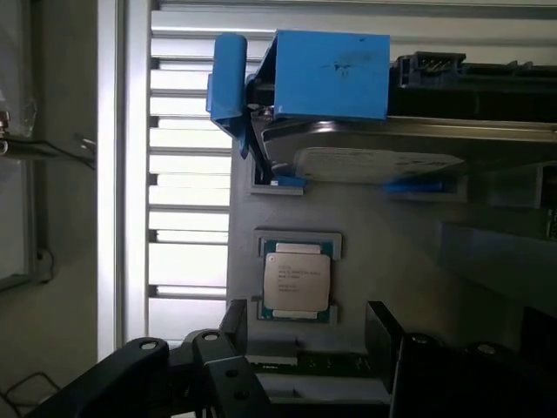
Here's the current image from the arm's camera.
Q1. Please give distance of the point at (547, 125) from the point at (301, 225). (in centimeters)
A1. Estimated: 16.1 cm.

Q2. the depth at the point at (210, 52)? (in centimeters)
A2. I'd estimate 23.6 cm.

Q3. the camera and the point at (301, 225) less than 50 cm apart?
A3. yep

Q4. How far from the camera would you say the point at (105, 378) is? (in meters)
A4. Maybe 0.079 m.

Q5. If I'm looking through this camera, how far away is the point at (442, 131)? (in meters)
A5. Looks like 0.086 m.

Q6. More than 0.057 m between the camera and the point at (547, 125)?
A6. yep

